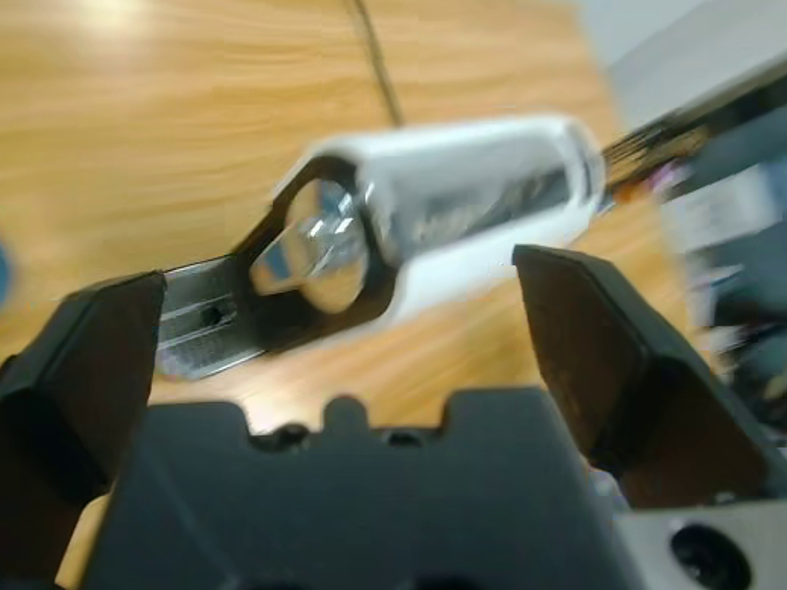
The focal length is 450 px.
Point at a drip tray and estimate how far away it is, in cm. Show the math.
Pixel: (205, 334)
Opposite edges: (177, 268), (213, 371)
Span in the image = sqrt((213 - 177)^2 + (371 - 268)^2) = 109 px
True span: about 8.1 cm
Depth = focal length * true span / span in the image = 450 * 8.1 / 109 = 33.4 cm
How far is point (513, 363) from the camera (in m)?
0.552
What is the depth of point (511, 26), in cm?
71.2
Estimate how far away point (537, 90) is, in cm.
71.3
